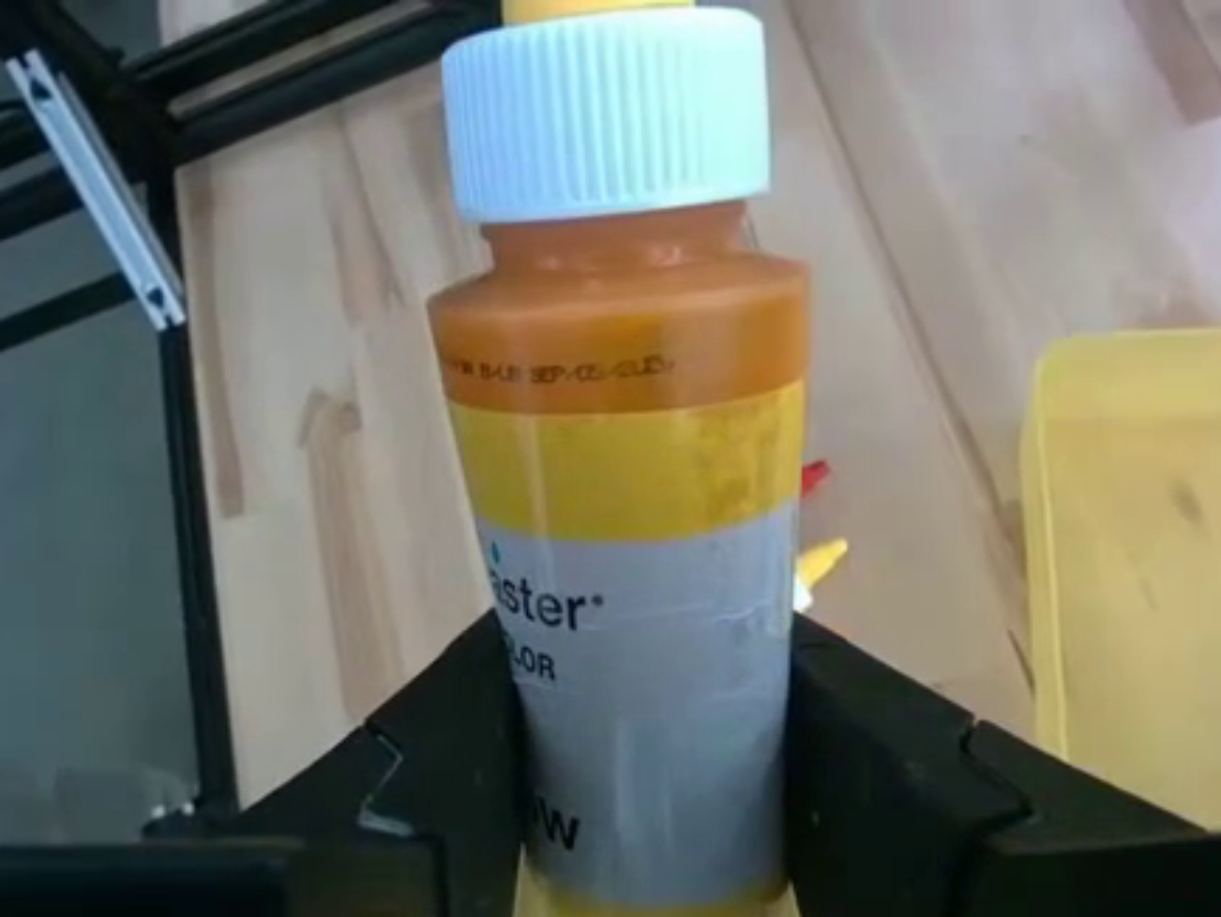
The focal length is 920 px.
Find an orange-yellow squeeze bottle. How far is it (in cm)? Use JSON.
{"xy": [623, 341], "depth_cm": 6.7}
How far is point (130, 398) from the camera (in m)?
1.595
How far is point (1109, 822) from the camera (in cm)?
6.1
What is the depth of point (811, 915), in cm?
9.3
